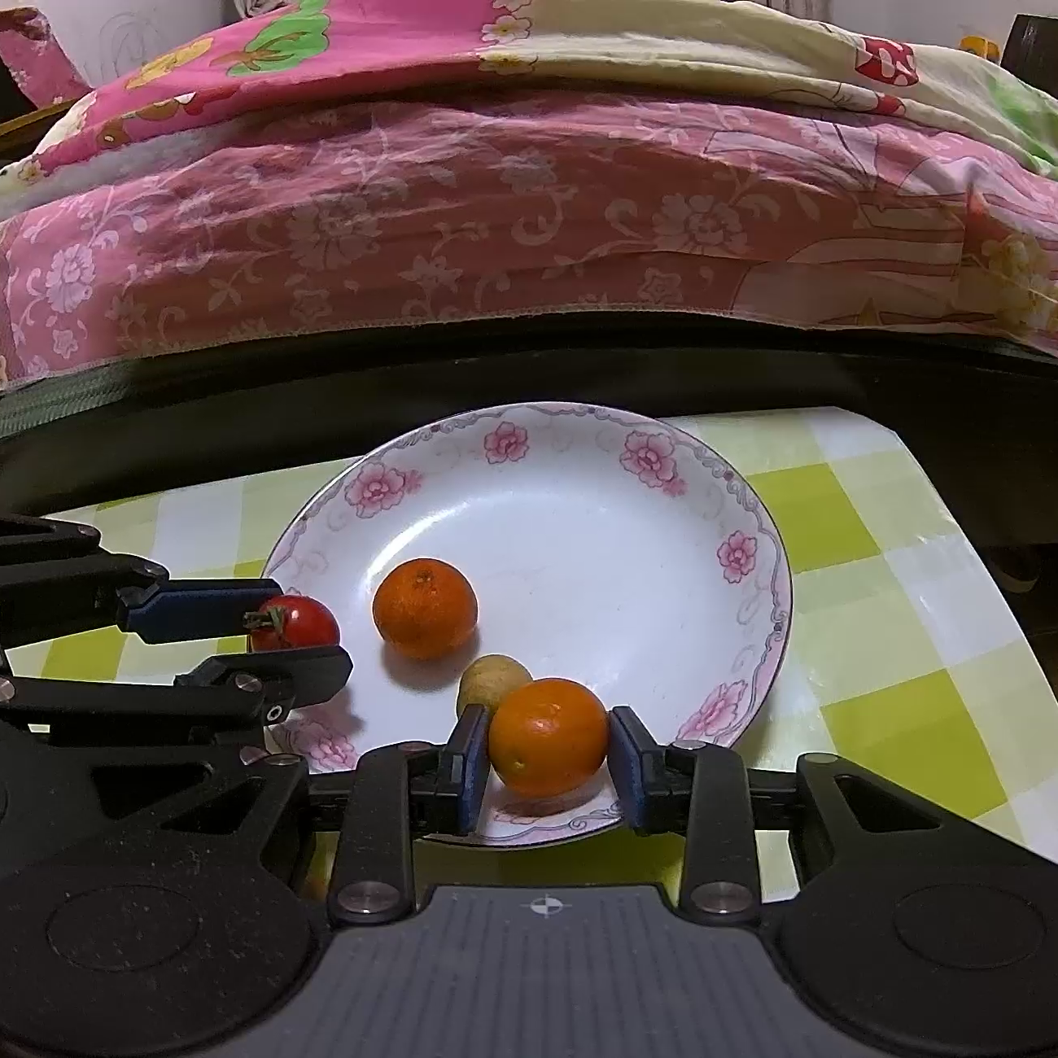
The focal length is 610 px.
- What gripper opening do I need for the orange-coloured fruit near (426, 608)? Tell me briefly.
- About 0.035 m.
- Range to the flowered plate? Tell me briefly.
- Maybe 0.229 m.
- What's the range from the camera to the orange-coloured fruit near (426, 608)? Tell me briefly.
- Looks like 0.193 m.
